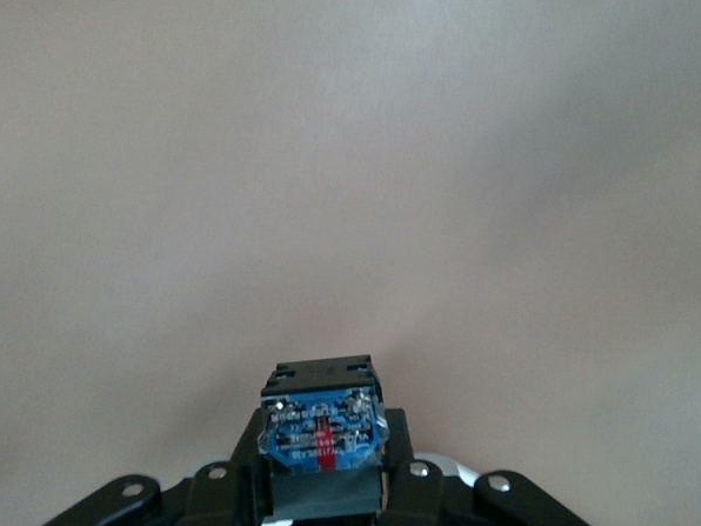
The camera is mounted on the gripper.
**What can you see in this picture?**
A black gripper with a blue circuit board and red part showing in its middle is at the bottom edge, in front of a plain, blurry greyish surface.

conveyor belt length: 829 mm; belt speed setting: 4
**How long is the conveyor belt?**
The conveyor belt is 829 mm long.

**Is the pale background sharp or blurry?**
Blurry

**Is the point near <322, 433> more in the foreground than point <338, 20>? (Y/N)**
Y.

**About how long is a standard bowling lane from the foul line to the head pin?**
About 18.3 m (60 feet)

